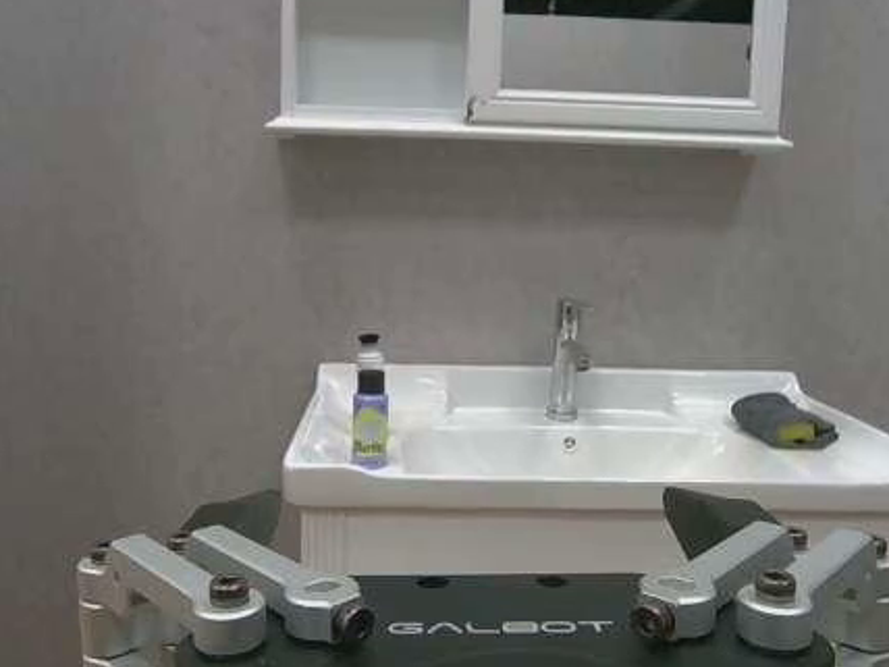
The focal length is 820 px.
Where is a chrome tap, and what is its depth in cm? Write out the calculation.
Pixel: (568, 352)
Edge pixels: (564, 421), (576, 301)
Size in pixels = sqrt((576 - 564)^2 + (421 - 301)^2) = 121 px
Physical size: about 19.5 cm
Distance = focal length * physical size / size in pixels = 820 * 19.5 / 121 = 132.1 cm
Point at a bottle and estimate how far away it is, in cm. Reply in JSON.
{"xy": [370, 431], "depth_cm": 101.8}
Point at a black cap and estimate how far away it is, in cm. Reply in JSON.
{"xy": [370, 379], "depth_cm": 101.1}
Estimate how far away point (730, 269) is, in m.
1.381
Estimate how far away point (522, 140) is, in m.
1.226
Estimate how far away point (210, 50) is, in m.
1.298
